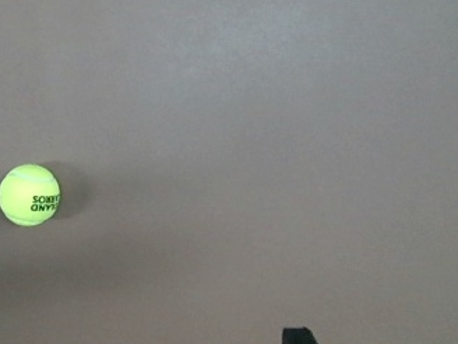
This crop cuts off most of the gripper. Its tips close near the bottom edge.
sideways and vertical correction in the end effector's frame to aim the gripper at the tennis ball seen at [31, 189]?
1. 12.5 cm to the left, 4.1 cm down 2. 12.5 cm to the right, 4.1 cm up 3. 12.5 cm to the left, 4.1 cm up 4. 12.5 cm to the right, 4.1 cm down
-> 1
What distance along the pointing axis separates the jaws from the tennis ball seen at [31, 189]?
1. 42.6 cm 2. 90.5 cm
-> 1
